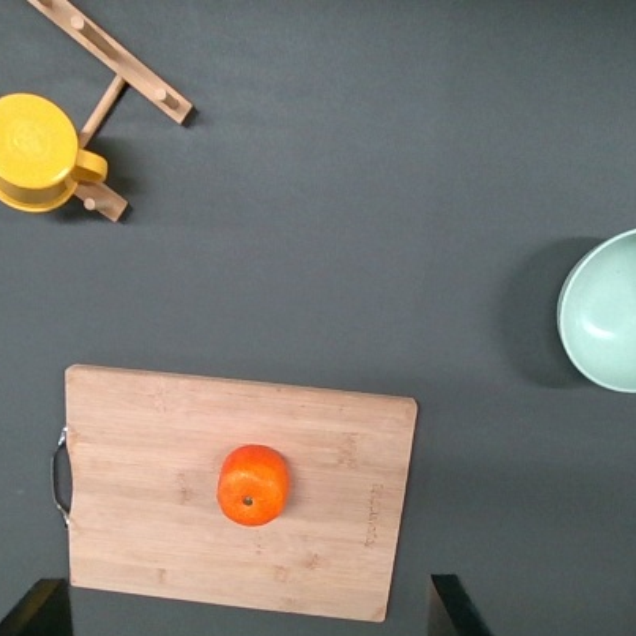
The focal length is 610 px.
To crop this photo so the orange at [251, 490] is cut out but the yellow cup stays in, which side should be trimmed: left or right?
right
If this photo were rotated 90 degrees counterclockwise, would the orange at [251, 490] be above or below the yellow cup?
above
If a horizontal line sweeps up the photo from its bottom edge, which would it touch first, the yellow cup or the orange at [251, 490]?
the orange
